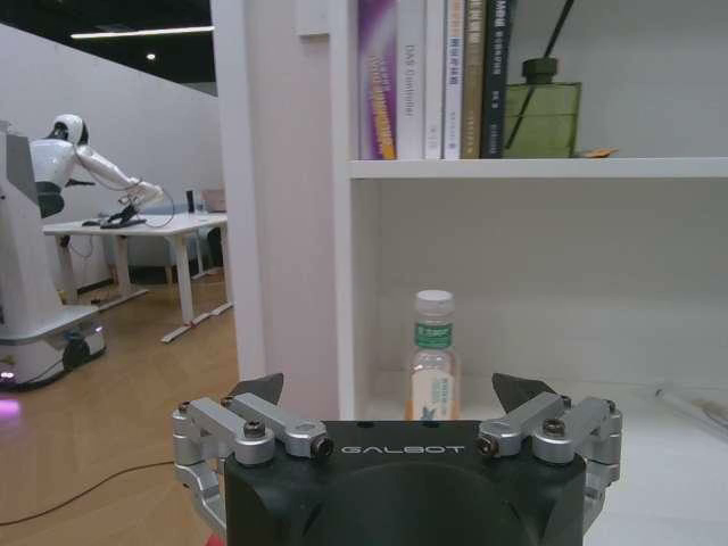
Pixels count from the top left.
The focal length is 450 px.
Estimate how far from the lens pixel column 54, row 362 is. 2.38 m.
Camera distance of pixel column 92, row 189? 3.77 m.
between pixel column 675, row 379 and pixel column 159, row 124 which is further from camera Pixel column 159, row 124.
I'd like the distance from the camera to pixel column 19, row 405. 2.14 m.
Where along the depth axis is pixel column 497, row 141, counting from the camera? 0.49 m.
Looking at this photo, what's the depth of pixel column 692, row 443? 0.56 m.
